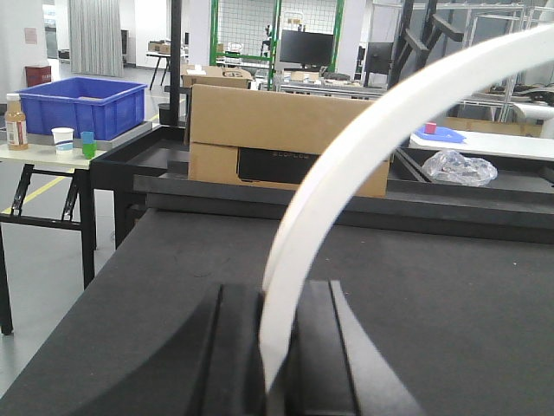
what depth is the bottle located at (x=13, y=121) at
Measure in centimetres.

143

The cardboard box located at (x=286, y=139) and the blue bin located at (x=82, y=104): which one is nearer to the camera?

cardboard box

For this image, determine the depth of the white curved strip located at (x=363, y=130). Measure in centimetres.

8

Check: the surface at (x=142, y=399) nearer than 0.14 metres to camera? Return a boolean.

true

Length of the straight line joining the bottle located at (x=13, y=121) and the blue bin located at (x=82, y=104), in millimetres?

224

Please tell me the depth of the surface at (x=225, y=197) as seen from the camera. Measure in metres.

0.97

